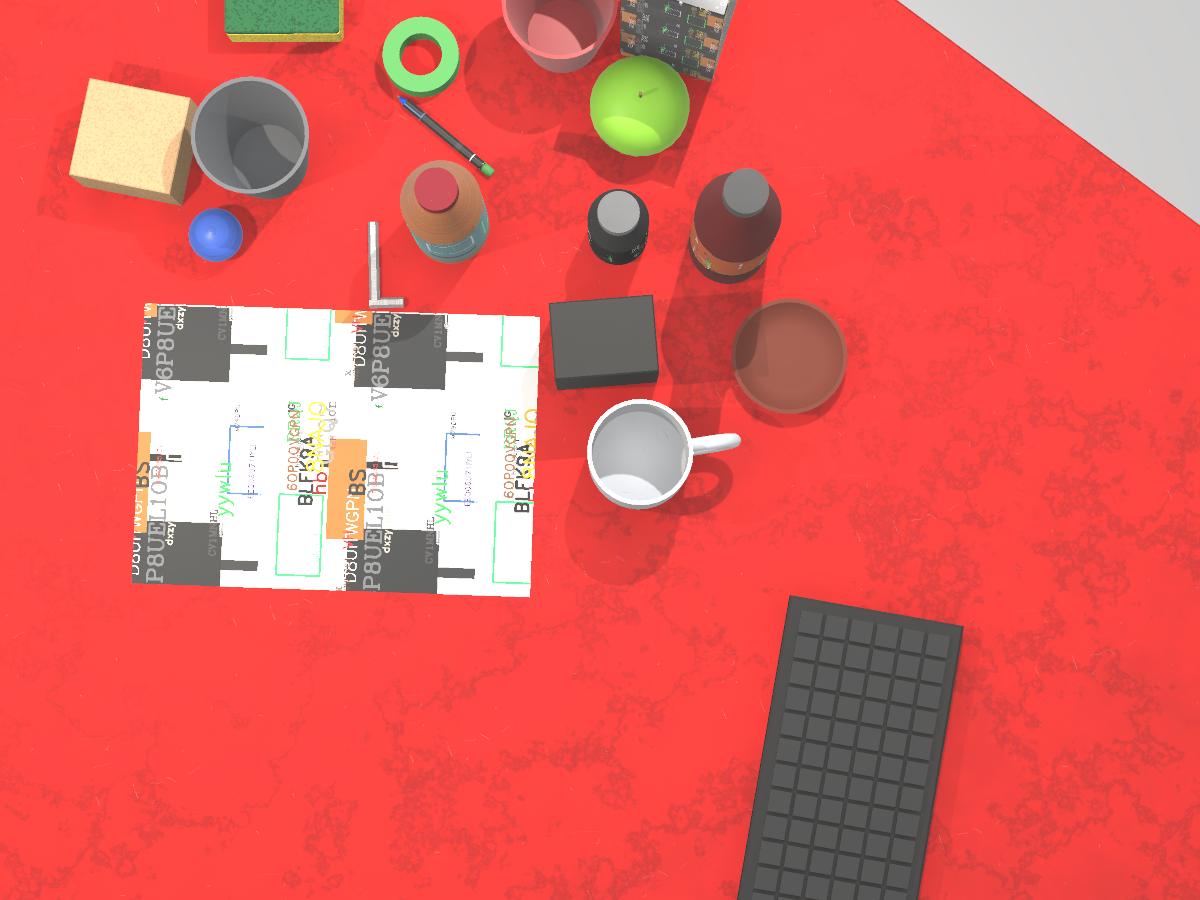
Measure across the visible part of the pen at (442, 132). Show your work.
True size ≈ 9.4 cm
Endpoints: (397, 95), (492, 174)
Size in the image = sqrt((492 - 397)^2 + (174 - 95)^2) = 124 px
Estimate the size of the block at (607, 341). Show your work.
True size ≈ 7.5 cm
Endpoints: (552, 346), (656, 338)
Size in the image = sqrt((656 - 552)^2 + (346 - 338)^2) = 104 px
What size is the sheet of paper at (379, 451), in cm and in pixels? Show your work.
True size ≈ 29.6 cm
Endpoints: (138, 443), (534, 457)
Size in the image = sqrt((534 - 138)^2 + (457 - 443)^2) = 396 px
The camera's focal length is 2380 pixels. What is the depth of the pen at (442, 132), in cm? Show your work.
Distance = focal length * true size / size in the image = 2380 * 9.4 / 124 = 180.4 cm
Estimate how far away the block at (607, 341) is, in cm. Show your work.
Distance = focal length * true size / size in the image = 2380 * 7.5 / 104 = 171.6 cm
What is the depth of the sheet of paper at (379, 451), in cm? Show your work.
Distance = focal length * true size / size in the image = 2380 * 29.6 / 396 = 177.9 cm
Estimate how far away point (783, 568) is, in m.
1.775
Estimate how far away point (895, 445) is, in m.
1.781
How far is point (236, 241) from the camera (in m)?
1.763
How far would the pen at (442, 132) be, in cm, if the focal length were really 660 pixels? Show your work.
Distance = focal length * true size / size in the image = 660 * 9.4 / 124 = 50.0 cm
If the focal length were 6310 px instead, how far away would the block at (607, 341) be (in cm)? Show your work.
Distance = focal length * true size / size in the image = 6310 * 7.5 / 104 = 455.0 cm
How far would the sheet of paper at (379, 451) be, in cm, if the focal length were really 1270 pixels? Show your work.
Distance = focal length * true size / size in the image = 1270 * 29.6 / 396 = 94.9 cm
